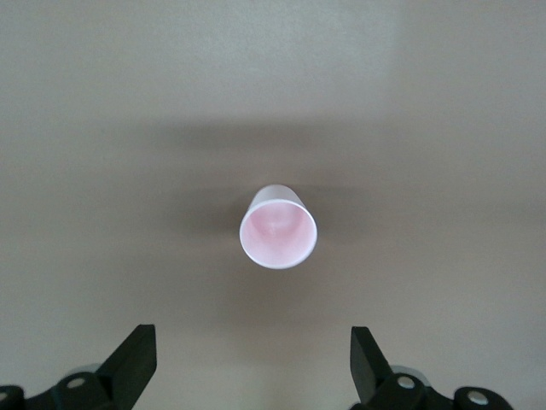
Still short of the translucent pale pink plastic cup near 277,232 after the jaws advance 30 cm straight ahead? No
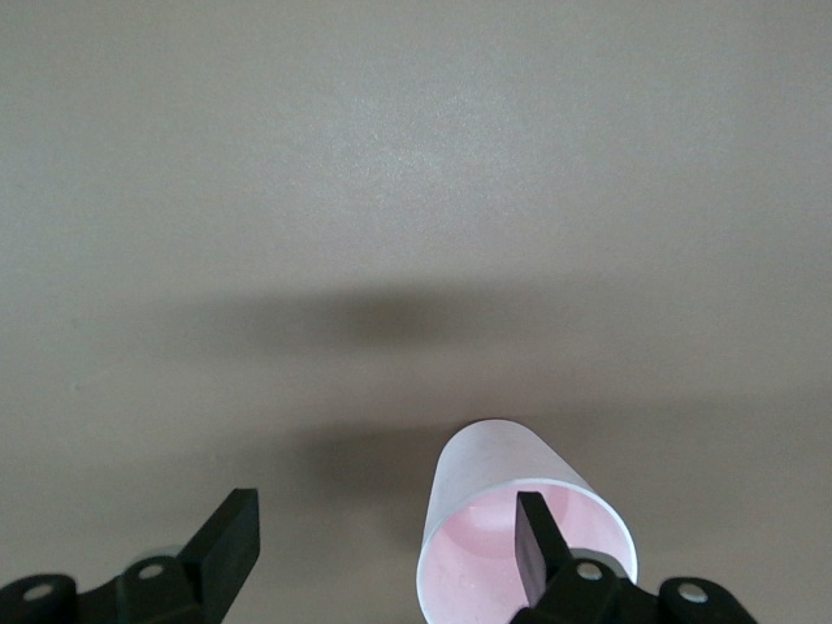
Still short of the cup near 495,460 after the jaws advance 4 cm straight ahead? No
